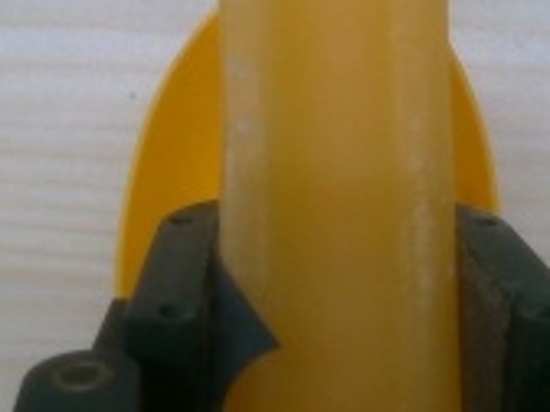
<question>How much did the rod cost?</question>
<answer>I can't tell its price from the photo.</answer>
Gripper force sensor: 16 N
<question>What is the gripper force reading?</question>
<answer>The gripper force reading is 16 N.</answer>
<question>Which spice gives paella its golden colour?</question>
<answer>Saffron</answer>
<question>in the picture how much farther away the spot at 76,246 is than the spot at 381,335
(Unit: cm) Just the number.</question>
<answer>12.1</answer>
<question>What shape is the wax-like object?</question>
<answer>It is a long, straight rod.</answer>
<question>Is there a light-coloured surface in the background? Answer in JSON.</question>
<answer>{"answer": "yes"}</answer>
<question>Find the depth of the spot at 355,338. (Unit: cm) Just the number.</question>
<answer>8.4</answer>
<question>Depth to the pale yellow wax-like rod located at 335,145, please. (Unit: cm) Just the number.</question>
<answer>8.5</answer>
